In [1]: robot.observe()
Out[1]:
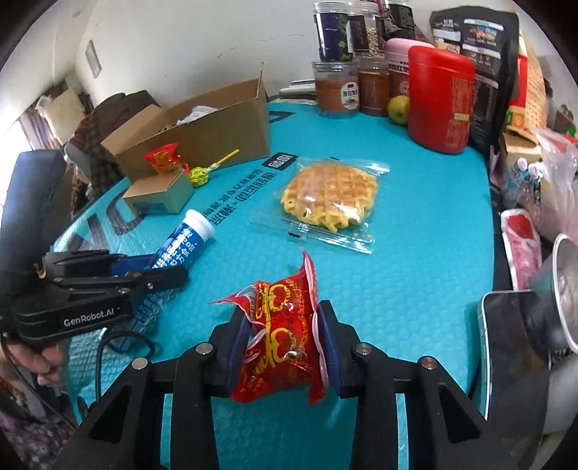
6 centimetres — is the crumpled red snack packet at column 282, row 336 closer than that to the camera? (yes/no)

no

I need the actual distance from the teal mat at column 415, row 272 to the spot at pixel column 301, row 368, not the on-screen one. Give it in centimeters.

10.7 centimetres

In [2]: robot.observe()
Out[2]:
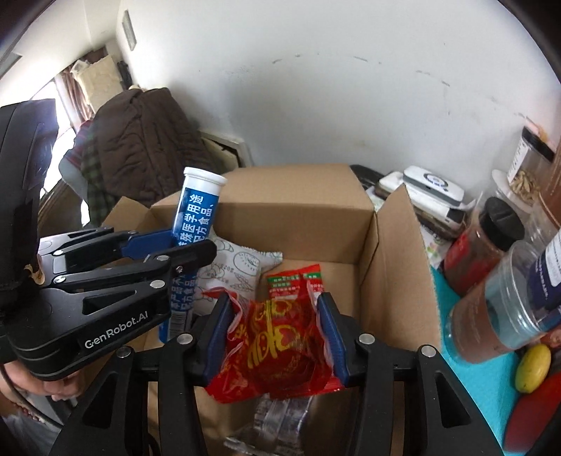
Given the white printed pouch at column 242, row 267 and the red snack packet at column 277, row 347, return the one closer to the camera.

the red snack packet

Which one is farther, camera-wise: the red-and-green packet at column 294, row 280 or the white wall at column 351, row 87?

the white wall

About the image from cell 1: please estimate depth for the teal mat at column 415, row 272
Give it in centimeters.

14.3 centimetres

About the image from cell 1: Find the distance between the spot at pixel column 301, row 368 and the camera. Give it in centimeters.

10.0 centimetres

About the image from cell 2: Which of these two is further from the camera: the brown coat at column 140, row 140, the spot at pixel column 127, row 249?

the brown coat at column 140, row 140

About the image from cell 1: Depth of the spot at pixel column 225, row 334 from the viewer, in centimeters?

8.6 centimetres

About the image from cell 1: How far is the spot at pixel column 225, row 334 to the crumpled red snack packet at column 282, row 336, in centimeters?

3.3 centimetres

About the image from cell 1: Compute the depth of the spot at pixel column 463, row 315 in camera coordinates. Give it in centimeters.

11.1 centimetres

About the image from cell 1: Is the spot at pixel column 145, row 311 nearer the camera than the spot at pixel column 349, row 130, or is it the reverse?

the spot at pixel column 145, row 311

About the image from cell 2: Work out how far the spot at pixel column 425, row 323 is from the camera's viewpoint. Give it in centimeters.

7.5 centimetres

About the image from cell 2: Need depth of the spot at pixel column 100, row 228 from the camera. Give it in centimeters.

13.0 centimetres

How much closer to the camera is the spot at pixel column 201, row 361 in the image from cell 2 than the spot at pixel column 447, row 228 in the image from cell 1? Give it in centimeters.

9.2 centimetres

